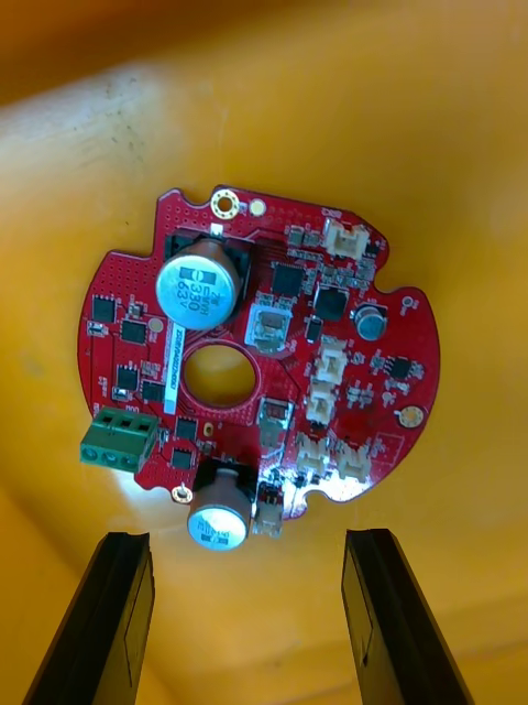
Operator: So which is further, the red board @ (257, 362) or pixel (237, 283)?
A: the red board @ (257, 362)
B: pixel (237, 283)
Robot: A: the red board @ (257, 362)
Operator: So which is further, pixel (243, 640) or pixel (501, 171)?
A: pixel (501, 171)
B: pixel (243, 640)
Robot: B: pixel (243, 640)
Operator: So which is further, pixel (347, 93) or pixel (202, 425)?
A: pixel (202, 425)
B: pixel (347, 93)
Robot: A: pixel (202, 425)
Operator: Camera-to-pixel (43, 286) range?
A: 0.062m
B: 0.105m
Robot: B: 0.105m
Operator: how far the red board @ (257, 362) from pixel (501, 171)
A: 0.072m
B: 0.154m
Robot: A: 0.072m
